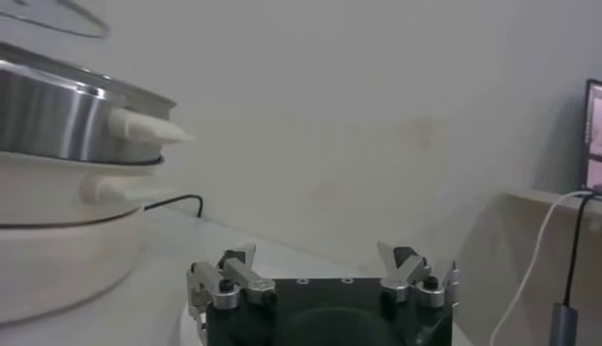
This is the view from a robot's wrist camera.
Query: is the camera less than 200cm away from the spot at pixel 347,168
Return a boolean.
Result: true
